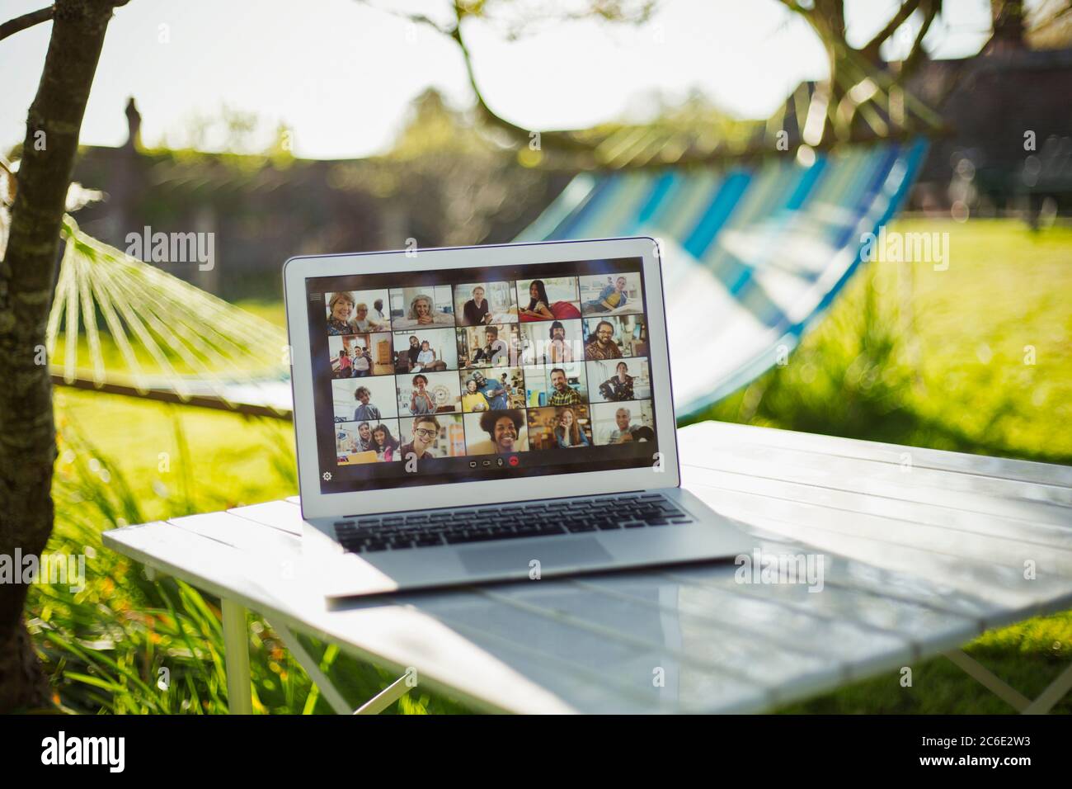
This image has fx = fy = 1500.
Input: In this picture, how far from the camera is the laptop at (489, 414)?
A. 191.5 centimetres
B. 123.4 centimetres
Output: B. 123.4 centimetres
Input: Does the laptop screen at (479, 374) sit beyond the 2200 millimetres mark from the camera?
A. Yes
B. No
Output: B. No
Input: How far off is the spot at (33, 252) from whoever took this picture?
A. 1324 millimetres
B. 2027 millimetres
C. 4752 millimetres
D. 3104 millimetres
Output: A. 1324 millimetres
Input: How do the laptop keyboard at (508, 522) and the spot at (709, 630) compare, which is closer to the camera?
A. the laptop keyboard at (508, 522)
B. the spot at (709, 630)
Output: B. the spot at (709, 630)
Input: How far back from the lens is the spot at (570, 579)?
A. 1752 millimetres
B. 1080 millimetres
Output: B. 1080 millimetres
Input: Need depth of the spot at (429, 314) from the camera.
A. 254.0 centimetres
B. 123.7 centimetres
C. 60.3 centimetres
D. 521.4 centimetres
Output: B. 123.7 centimetres
